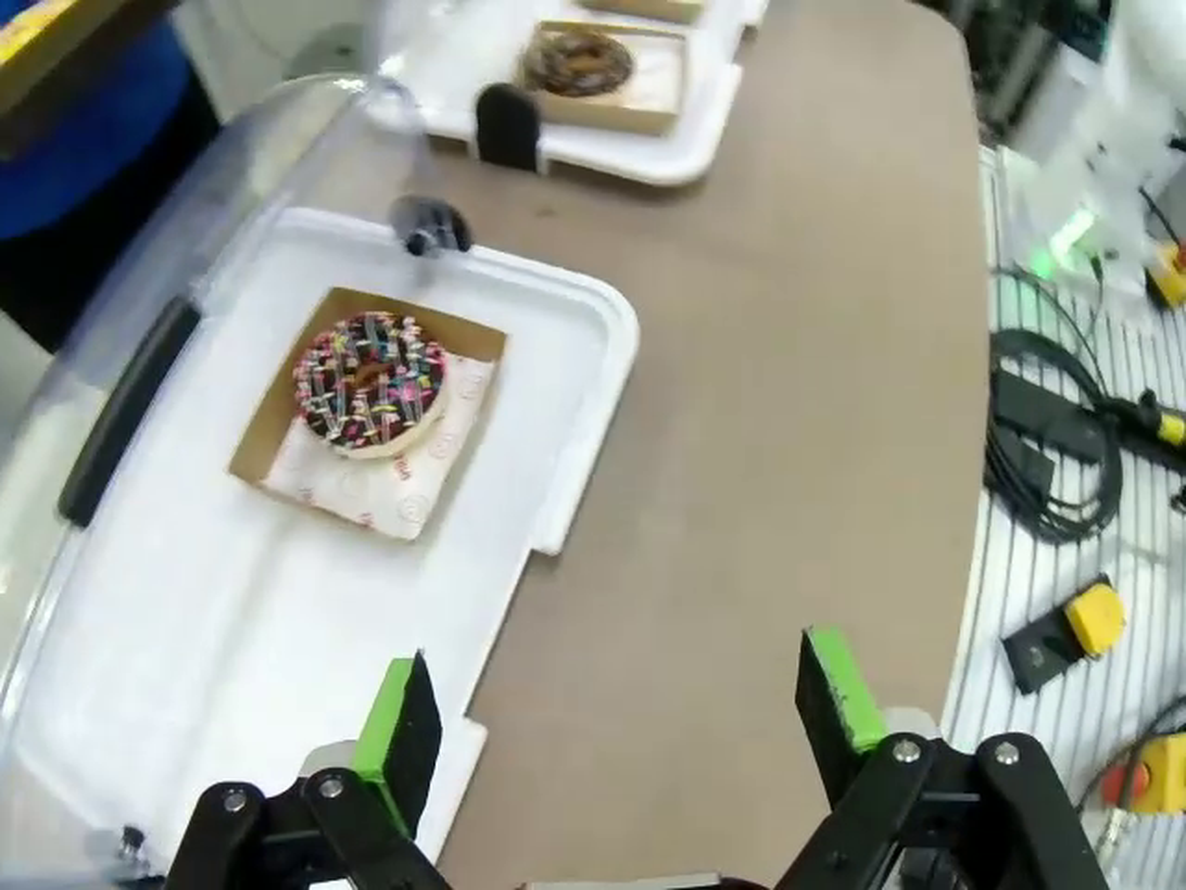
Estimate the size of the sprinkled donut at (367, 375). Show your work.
True span ≈ 8.7 cm
Opposite edges: (317, 433), (424, 333)
Apparent span = √((424 - 317)² + (433 - 333)²) = 146 px
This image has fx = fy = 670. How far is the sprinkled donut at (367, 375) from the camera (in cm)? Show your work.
Depth = focal length × true span / apparent span = 670 × 8.7 / 146 = 39.9 cm
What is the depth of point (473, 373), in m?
0.418
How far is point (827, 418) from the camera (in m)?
0.423
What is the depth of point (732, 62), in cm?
57.5
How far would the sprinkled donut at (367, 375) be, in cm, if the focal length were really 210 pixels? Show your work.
Depth = focal length × true span / apparent span = 210 × 8.7 / 146 = 12.5 cm
